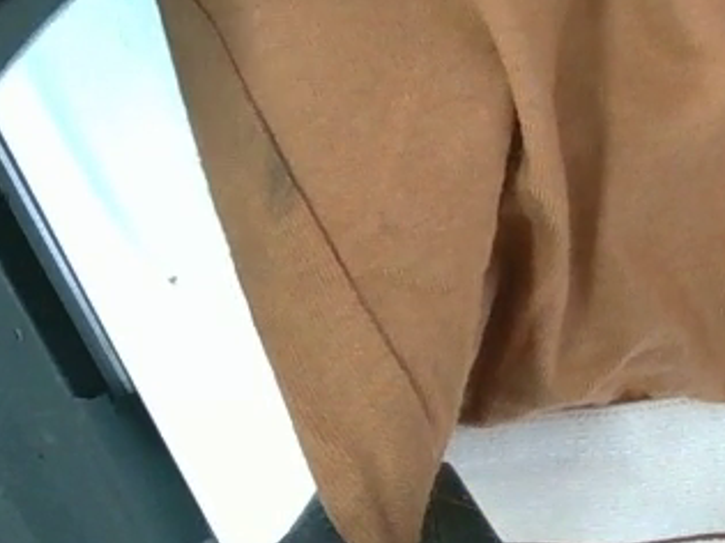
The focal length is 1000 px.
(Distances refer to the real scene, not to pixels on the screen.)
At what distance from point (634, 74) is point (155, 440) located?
0.662 feet

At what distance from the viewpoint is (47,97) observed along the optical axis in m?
0.256

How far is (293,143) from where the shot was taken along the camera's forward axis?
0.428ft

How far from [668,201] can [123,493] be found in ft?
0.702

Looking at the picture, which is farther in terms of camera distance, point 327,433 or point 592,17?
point 592,17

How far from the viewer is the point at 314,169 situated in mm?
129

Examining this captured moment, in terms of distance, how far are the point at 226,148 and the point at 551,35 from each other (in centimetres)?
5.0

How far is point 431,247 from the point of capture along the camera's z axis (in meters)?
0.125

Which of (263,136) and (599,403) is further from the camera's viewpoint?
(599,403)

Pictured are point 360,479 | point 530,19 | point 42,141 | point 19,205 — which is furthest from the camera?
point 19,205

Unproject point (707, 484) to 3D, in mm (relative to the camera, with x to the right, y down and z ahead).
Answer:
(66, 40, 184)

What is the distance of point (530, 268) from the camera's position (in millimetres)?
156

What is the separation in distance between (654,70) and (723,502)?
0.275ft

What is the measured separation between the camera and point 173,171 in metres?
0.239

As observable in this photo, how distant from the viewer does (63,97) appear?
25.3 cm

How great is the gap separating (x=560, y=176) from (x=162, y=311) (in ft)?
0.462

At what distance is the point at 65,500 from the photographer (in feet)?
1.086

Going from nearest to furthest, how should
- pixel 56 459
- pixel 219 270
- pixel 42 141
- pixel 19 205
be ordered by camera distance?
pixel 219 270
pixel 42 141
pixel 19 205
pixel 56 459

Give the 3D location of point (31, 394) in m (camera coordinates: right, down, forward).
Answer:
(-0.105, 0.039, 0.319)

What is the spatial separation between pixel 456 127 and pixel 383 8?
20 millimetres

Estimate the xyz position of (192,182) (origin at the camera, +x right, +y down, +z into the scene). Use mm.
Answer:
(-39, -20, 237)

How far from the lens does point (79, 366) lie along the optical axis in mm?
307

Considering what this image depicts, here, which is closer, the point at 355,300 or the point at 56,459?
the point at 355,300
